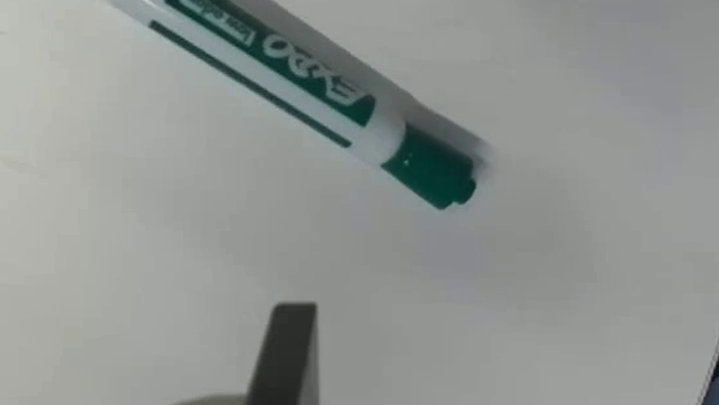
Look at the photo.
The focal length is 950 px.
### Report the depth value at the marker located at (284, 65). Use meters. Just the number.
0.258

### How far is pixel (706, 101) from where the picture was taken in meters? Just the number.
0.287

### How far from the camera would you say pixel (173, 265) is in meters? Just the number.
0.299

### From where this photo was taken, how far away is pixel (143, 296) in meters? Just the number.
0.303

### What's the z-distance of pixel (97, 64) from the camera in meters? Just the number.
0.271

